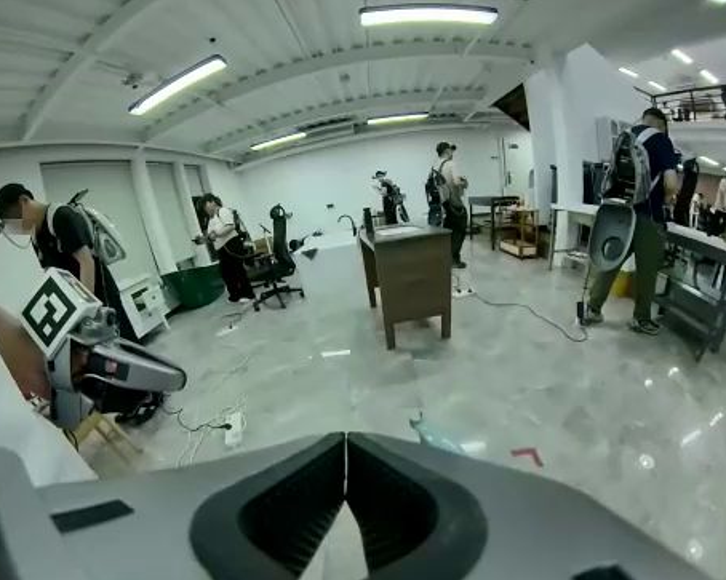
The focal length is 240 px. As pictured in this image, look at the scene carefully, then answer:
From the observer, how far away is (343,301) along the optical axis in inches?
99.29

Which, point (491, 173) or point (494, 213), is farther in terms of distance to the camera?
point (491, 173)

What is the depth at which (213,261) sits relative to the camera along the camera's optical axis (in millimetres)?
4069

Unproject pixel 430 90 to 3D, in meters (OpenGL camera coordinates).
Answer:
(1.248, 3.620, -3.670)

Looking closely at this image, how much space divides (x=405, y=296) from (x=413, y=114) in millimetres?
4674

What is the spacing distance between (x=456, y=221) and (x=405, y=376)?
2.18 m

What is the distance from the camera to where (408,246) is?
1.38 m

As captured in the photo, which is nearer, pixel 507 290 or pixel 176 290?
pixel 507 290

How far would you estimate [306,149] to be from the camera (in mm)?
4718

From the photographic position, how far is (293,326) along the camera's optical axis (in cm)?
211.8

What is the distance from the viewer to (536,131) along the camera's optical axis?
2.83m

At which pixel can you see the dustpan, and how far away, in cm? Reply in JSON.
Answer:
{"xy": [438, 440], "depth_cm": 25.8}

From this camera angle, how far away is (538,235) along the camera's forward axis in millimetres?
2987

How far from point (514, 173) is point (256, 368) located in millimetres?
6402

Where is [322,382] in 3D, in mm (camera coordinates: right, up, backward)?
(-243, -557, -1371)

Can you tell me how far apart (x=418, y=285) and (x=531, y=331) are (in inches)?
36.08

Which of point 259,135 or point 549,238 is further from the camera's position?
point 259,135

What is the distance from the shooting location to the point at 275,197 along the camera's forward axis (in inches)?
197.73
